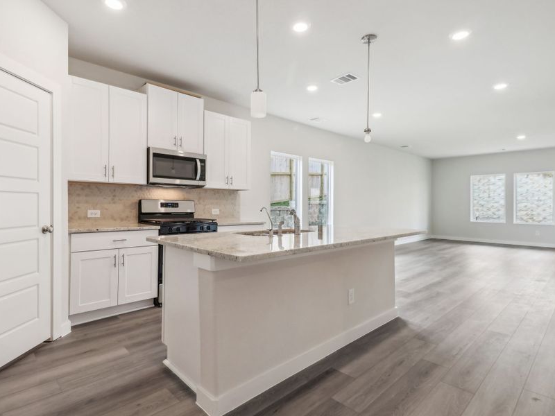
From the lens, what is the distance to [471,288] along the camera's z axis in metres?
4.30

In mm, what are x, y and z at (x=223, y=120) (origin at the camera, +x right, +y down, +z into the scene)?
(-740, -1187, 4219)

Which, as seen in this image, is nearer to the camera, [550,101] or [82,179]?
[82,179]

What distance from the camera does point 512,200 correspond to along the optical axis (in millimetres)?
9048

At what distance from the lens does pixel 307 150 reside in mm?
6045

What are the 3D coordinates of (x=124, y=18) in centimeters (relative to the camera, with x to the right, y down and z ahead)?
(-129, -159, 256)

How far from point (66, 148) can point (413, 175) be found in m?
9.02

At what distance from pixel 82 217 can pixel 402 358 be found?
3311mm

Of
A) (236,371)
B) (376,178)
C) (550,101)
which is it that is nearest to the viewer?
(236,371)

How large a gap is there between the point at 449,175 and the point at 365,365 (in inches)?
375

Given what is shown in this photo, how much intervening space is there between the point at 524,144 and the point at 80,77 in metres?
9.45

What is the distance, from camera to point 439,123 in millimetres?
5919

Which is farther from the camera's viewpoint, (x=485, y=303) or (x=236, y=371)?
(x=485, y=303)

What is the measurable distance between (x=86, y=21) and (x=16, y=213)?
5.60 feet

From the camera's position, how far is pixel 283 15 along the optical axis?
256 cm

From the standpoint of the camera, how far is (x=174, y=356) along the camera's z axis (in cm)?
203

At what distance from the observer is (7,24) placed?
2.08m

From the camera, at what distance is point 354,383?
1.98 m

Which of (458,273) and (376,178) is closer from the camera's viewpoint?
(458,273)

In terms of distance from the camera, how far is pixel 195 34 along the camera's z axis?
2.82 metres

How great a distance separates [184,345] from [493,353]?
7.49ft

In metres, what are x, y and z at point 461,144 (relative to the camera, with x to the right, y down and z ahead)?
(4.57, -1.58, 7.94)

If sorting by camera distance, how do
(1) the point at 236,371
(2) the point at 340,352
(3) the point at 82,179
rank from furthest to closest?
(3) the point at 82,179 → (2) the point at 340,352 → (1) the point at 236,371
